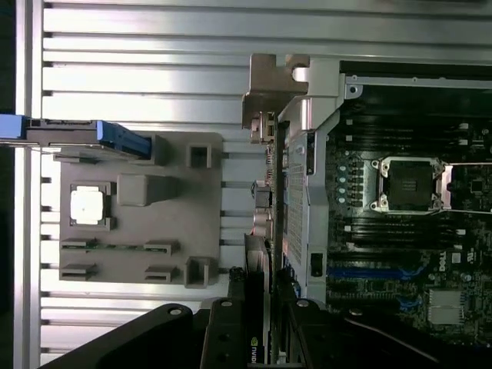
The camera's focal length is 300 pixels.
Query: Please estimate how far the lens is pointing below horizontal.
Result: 88°.
